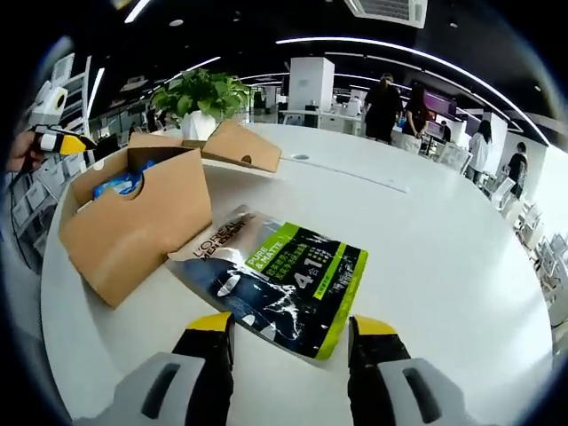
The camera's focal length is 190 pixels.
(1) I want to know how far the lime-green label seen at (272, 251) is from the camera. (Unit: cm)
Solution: 17.4 centimeters.
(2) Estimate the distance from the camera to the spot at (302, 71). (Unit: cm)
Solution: 402.5 centimeters.
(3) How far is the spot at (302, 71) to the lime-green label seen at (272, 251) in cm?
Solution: 600.2 centimeters.
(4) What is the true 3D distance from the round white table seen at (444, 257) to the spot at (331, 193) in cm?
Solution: 19.2 centimeters.
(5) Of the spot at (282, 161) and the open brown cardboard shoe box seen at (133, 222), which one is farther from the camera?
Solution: The spot at (282, 161).
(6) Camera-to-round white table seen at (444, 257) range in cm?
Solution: 17.5 centimeters.
